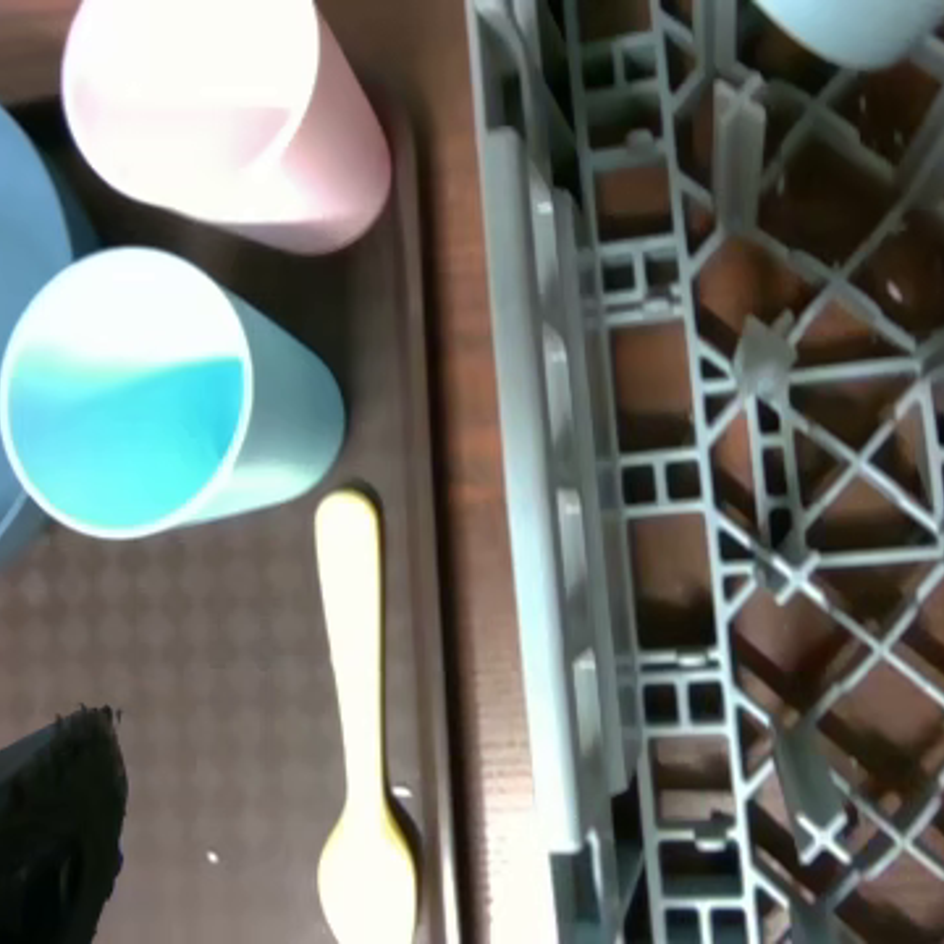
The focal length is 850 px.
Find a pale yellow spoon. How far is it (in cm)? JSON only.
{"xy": [365, 866], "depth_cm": 28.0}
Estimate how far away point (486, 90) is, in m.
0.193
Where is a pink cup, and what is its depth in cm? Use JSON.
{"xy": [221, 116], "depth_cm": 27.0}
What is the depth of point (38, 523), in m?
0.297
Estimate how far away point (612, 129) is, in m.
0.275
